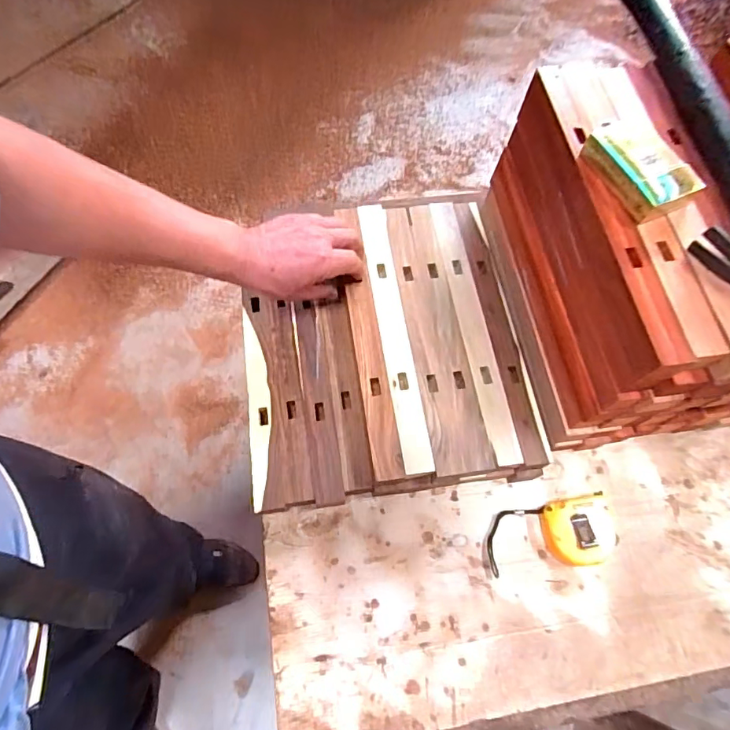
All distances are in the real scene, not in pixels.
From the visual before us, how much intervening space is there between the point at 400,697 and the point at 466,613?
3.75 inches

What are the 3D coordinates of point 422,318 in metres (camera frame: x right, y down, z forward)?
(0.064, -0.052, 0.533)

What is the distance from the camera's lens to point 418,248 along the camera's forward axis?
0.566 metres

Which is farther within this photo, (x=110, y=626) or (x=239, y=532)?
(x=239, y=532)

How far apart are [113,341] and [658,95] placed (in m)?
1.335

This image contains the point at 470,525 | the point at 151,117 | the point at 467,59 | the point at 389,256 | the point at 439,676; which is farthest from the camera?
the point at 467,59

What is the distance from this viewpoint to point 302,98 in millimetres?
1718

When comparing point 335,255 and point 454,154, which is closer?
point 335,255

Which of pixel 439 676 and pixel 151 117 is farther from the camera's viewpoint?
pixel 151 117

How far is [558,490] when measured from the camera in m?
0.525

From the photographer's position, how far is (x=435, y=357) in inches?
20.11

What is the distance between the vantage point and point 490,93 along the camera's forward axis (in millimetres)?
1849

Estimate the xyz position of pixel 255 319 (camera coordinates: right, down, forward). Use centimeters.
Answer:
(-12.6, -5.2, 55.5)

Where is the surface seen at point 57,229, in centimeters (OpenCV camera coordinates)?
(-22.6, -10.0, 35.4)

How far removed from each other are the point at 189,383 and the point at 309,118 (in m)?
1.036

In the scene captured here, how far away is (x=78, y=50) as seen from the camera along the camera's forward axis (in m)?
1.799

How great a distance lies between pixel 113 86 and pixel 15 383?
3.704ft

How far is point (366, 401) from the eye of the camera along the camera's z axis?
1.619ft

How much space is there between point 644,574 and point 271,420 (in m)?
0.417

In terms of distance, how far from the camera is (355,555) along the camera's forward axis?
488mm

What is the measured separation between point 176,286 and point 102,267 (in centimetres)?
22.4

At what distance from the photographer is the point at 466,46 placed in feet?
6.125

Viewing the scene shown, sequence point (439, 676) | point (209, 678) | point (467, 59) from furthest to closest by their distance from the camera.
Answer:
point (467, 59) > point (209, 678) > point (439, 676)
